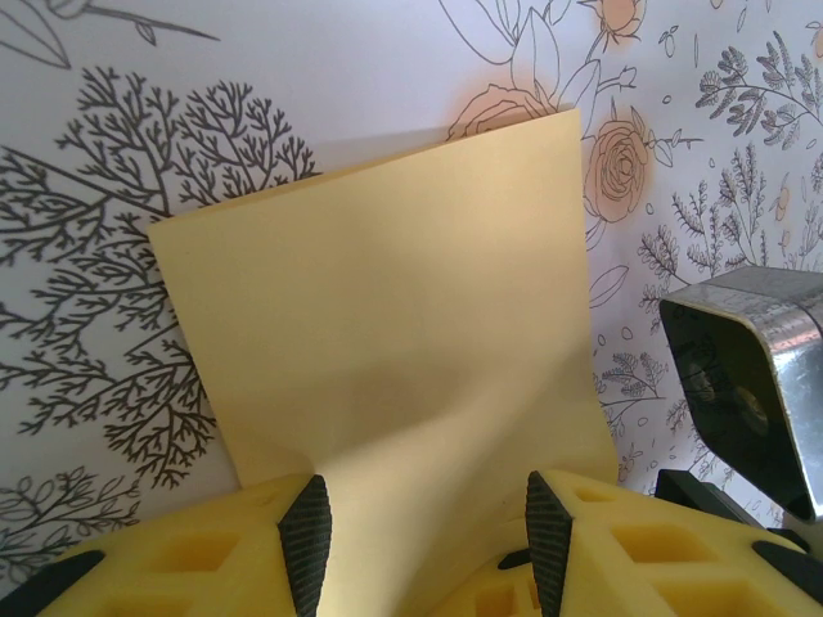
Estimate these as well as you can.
Depth aside, aligning with the yellow paper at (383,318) needs a move of 0.008 m to the left and 0.029 m up.
The approach-axis offset between the TCP and the yellow paper is 0.015 m.
